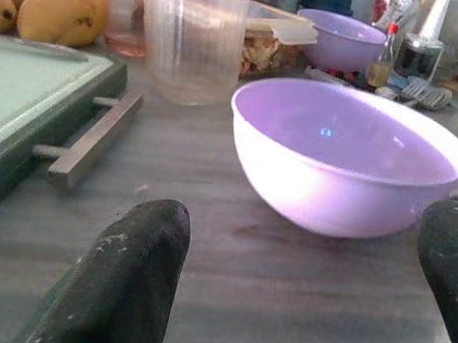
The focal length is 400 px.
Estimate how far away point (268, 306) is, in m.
0.185
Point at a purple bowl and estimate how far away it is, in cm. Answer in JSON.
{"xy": [344, 154], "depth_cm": 28.0}
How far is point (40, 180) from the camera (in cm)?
22.8
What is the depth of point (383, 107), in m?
0.283
